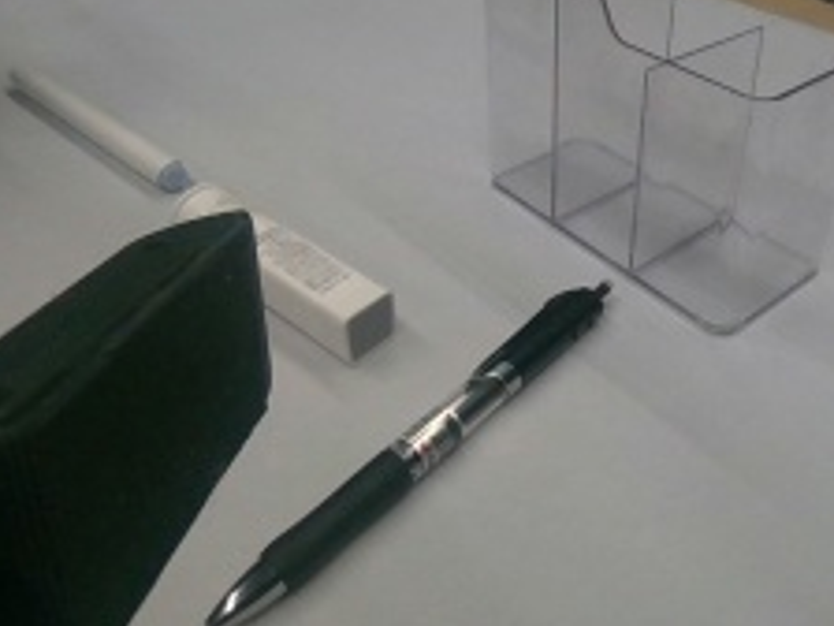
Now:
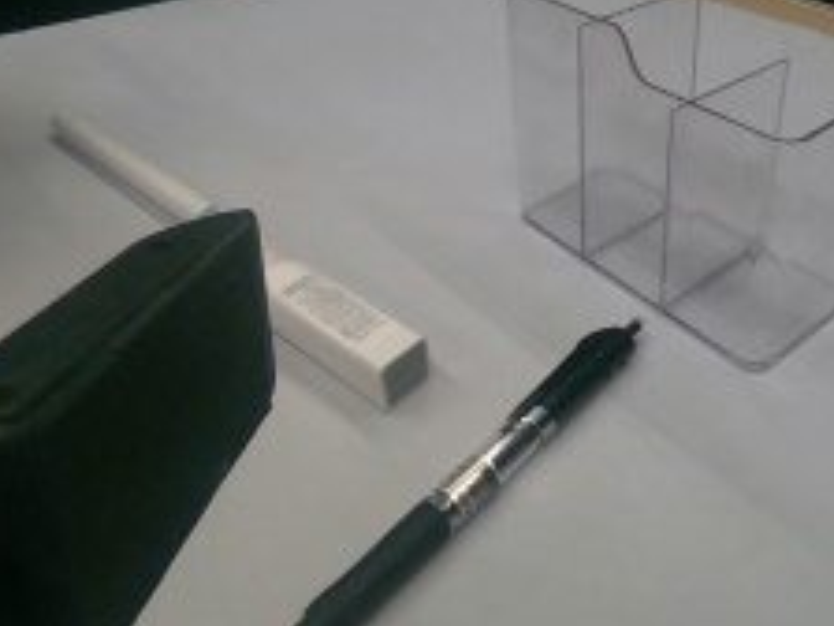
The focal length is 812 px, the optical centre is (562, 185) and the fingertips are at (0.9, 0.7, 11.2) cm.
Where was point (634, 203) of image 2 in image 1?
[606, 171]
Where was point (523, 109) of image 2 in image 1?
[497, 72]
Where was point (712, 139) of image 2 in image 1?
[686, 114]
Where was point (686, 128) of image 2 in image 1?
[662, 90]
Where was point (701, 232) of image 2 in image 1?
[672, 203]
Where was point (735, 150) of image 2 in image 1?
[708, 126]
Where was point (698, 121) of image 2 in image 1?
[674, 80]
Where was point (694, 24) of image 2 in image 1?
out of view
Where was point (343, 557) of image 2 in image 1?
[304, 503]
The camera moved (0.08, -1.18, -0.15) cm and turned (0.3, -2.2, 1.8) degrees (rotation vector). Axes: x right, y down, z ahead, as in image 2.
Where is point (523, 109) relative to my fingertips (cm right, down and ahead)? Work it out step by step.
In image 1: (497, 72)
Lens distortion: small
With the camera's turn undone = (497, 72) rotated by (-0.3, 2.2, -1.8) degrees = (525, 78)
Shift in y = 78 − 109 = -31 px
Pixels from centre = 78 − 185 = -107 px
Depth = (focal length × move down − pixels from centre × move ahead) / shift = (812 × (-1.18) − (-107) × (-0.15)) / (-31) = (-958.16 − 16.05) / (-31) = -974.21 / (-31) = 31.4 cm
Right of the camera = (x − centre x) × depth / focal length = (523 − 562) × 31.4 / 812 = -1.5 cm
Down from the camera = (y − centre y) × depth / focal length = (109 − 185) × 31.4 / 812 = -2.9 cm
From the fingertips = (right, down, depth) − fingertips = (-1.5, -2.9, 31.4) − (0.9, 0.7, 11.2) = (-2.4, -3.6, 20.2) cm
Between the fingers? no
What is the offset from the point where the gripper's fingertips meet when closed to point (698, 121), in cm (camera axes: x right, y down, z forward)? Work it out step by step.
In image 1: (674, 80)
Lens distortion: small
With the camera's turn undone = (674, 80) rotated by (-0.3, 2.2, -1.8) degrees = (703, 80)
Shift in y = 80 − 121 = -41 px
Pixels from centre = 80 − 185 = -105 px
Depth = (focal length × move down − pixels from centre × move ahead) / shift = (812 × (-1.18) − (-105) × (-0.15)) / (-41) = (-958.16 − 15.75) / (-41) = -973.91 / (-41) = 23.8 cm
Right of the camera = (x − centre x) × depth / focal length = (698 − 562) × 23.8 / 812 = 4.0 cm
Down from the camera = (y − centre y) × depth / focal length = (121 − 185) × 23.8 / 812 = -1.9 cm
From the fingertips = (right, down, depth) − fingertips = (4.0, -1.9, 23.8) − (0.9, 0.7, 11.2) = (3.1, -2.6, 12.6) cm
Between the fingers? no
